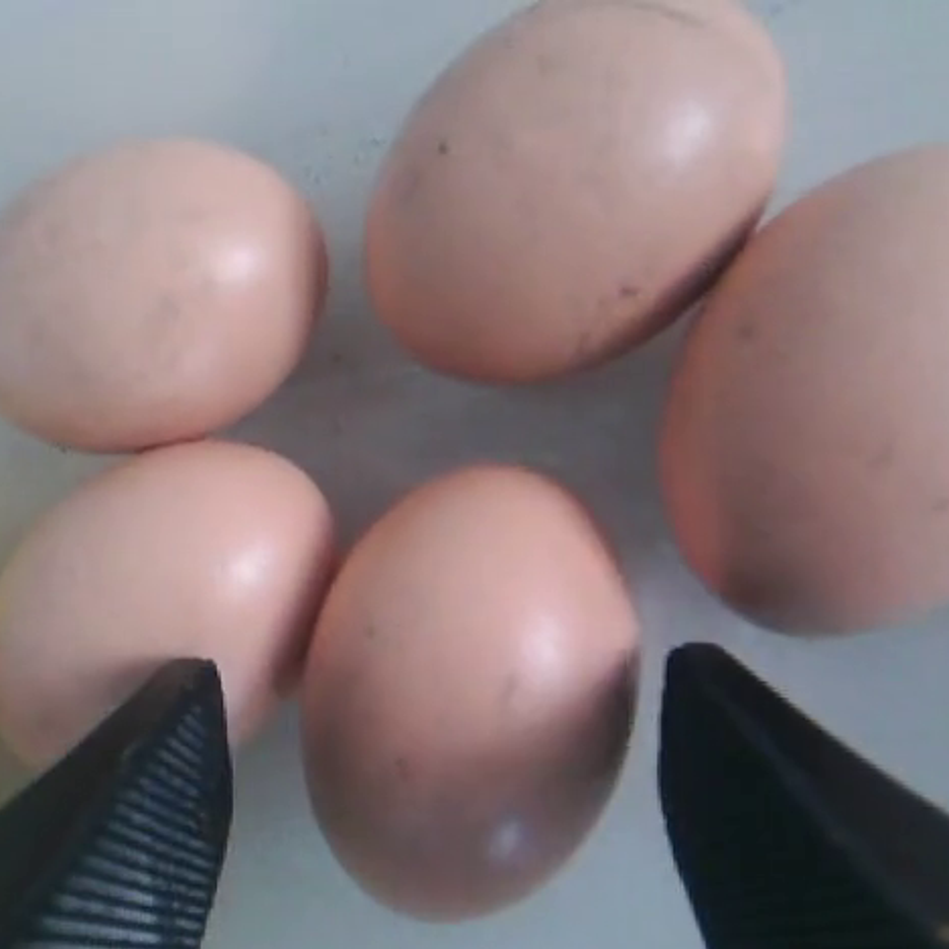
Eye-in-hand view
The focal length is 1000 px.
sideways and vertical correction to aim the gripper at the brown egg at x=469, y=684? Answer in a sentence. Go 0.3cm to the right and 1.0cm up.
